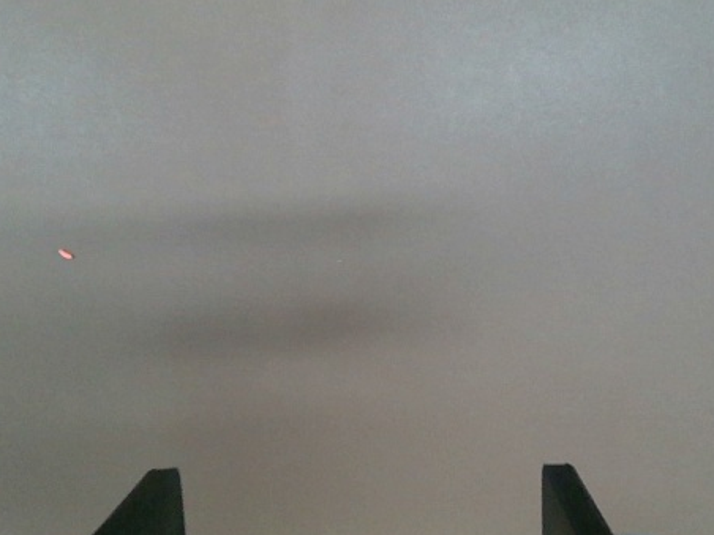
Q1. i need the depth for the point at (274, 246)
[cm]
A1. 58.9 cm

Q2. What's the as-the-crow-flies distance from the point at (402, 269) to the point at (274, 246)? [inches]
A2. 4.9 in

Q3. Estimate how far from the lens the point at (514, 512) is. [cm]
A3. 62.2 cm

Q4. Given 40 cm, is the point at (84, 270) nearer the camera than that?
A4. No

